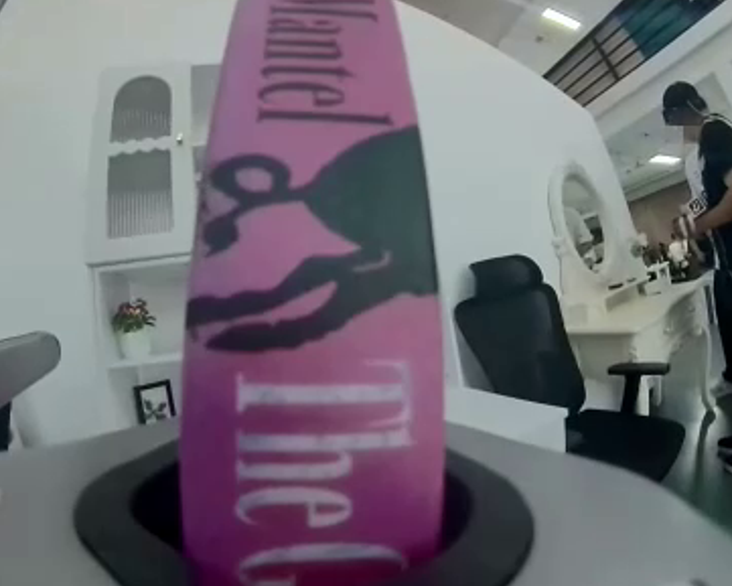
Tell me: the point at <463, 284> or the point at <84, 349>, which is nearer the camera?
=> The point at <84, 349>
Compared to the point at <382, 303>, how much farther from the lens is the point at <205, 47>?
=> 849 millimetres
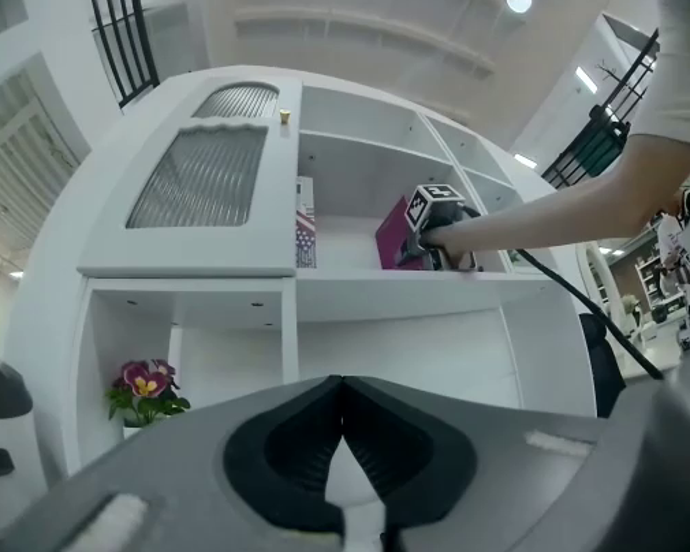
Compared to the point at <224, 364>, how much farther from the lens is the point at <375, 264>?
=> 194 millimetres
